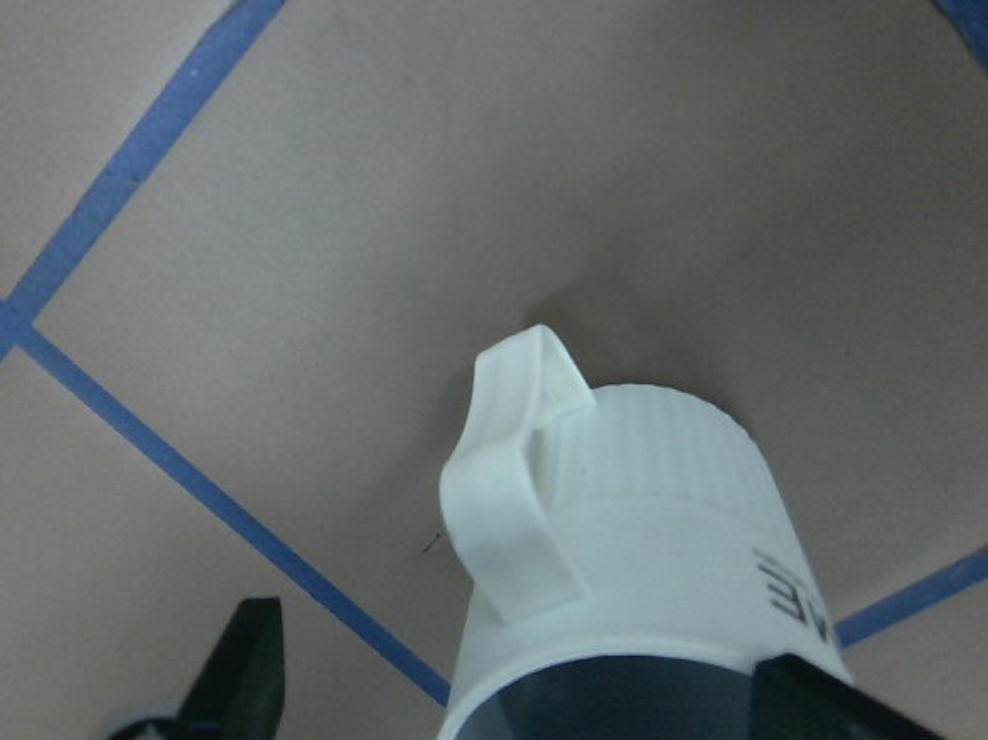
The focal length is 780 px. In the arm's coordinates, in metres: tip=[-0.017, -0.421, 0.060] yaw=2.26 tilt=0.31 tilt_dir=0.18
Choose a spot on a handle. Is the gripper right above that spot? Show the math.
Handle: at (528, 381)
Where the gripper would land: (534, 443)
Gap right in the image ≈ 0.000 m
Gap up in the image ≈ 0.041 m
Image right, in the arm's axes = (cos(yaw), sin(yaw)) = (cos(2.26), sin(2.26)) = (-0.636, 0.772)
Image up, in the arm's axes = (-sin(yaw), cos(yaw)) = (-0.772, -0.636)
Move = gap right · image right + gap up · image up = 0.000 · (-0.636, 0.772) + 0.041 · (-0.772, -0.636) = (-0.032, -0.026) m
Goal = tip + move = (-0.017, -0.421) + (-0.032, -0.026) = (-0.049, -0.447) m
Distance to move = √((-0.032)² + (-0.026)²) = 0.041 m
Lined up (within 0.02 m)? 0.041 ≥ 0.02, so no
